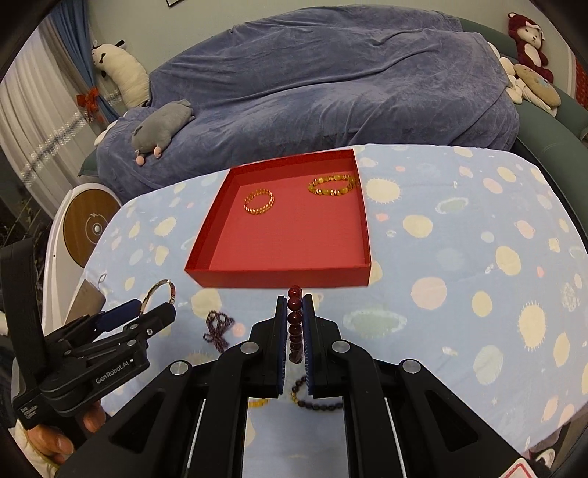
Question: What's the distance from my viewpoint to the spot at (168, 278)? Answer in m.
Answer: 0.356 meters

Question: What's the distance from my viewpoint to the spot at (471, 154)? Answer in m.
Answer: 0.364 meters

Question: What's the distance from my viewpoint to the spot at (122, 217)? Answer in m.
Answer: 0.566 meters

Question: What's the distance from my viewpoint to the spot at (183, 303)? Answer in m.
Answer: 0.318 meters

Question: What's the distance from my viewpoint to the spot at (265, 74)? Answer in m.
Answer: 0.963 meters

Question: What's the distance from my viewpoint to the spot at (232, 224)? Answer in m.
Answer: 0.394 meters

